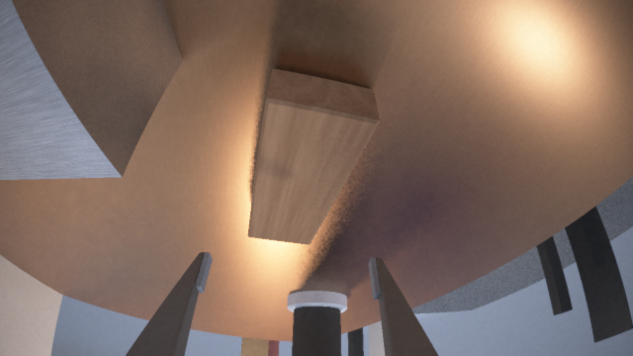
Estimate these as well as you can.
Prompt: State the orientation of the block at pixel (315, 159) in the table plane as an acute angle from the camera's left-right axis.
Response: 76°

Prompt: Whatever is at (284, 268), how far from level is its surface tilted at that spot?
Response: 0°

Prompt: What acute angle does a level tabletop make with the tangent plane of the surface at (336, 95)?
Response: 90°

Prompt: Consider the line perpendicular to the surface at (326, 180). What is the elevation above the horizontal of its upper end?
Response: 90°

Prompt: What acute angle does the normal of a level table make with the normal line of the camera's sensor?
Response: 54°

